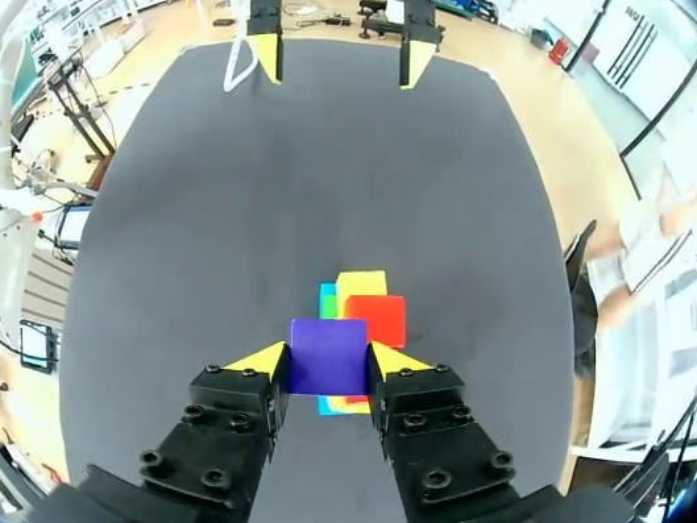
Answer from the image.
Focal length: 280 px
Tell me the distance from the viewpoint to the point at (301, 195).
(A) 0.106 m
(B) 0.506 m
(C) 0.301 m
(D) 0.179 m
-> C
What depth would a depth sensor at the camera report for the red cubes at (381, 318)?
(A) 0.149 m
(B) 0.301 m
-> A
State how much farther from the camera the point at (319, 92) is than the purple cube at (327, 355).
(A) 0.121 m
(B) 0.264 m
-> B
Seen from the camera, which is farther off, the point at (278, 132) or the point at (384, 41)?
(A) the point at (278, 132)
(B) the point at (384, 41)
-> B
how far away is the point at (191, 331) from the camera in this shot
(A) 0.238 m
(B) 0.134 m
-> A
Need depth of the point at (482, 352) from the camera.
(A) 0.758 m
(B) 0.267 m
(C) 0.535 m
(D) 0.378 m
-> B
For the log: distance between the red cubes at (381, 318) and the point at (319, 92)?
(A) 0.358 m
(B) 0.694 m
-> A
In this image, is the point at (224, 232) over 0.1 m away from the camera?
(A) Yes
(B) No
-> A
